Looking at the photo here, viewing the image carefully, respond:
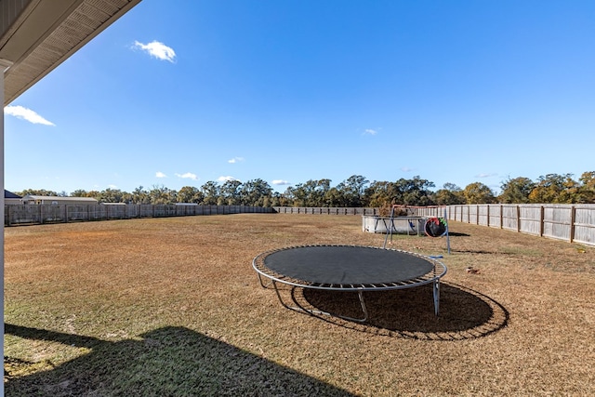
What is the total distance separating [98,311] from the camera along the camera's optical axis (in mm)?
3100

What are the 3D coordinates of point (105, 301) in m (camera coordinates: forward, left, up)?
(3.43, 2.62, -1.41)

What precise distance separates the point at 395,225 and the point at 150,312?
1105cm

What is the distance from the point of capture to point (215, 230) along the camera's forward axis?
42.4 feet

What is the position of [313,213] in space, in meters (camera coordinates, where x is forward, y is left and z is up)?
(37.09, -2.40, -2.19)

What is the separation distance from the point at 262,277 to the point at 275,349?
230cm

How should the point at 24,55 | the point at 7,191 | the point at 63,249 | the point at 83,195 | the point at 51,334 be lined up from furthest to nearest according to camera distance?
the point at 83,195
the point at 7,191
the point at 63,249
the point at 51,334
the point at 24,55

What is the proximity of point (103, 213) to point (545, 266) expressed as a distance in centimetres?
2550

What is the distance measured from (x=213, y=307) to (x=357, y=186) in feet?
156

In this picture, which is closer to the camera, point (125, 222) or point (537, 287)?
point (537, 287)

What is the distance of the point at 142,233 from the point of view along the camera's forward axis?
11.0 m

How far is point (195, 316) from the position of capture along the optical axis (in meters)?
3.01

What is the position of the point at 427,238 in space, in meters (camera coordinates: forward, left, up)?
(10.21, -5.26, -1.62)

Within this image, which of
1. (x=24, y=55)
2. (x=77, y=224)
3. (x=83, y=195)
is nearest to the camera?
(x=24, y=55)

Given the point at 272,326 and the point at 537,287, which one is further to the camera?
the point at 537,287

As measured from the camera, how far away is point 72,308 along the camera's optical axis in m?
3.20

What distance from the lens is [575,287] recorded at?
165 inches

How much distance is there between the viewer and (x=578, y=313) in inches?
125

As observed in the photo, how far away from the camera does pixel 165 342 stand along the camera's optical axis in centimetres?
244

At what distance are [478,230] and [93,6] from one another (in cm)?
1639

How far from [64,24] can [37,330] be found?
2931 millimetres

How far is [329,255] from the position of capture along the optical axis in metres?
4.60

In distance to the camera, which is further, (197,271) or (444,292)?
(197,271)
